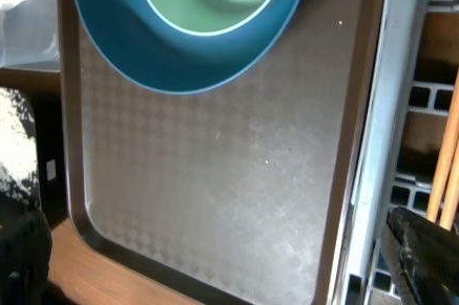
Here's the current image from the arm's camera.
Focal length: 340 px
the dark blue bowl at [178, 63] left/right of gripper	left
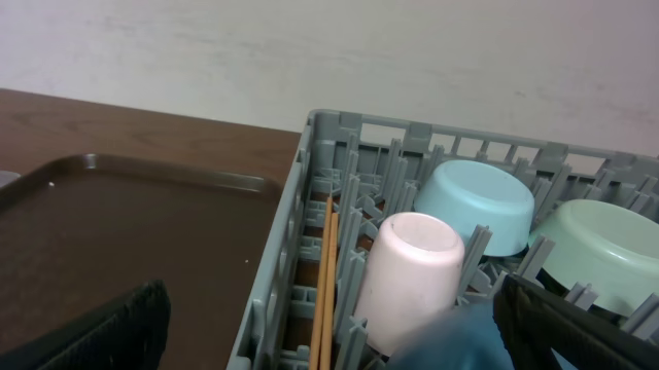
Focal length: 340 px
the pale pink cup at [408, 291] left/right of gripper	right
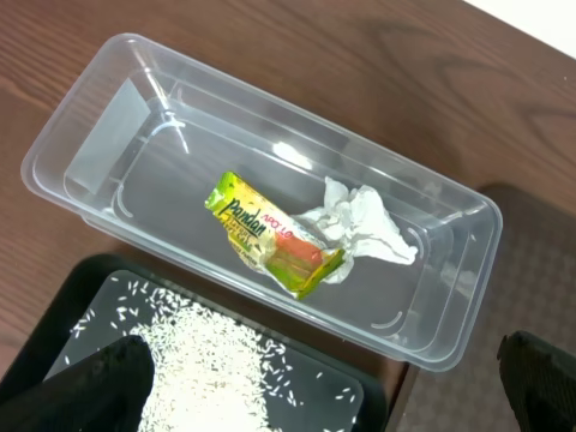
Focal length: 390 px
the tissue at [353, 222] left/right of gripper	right
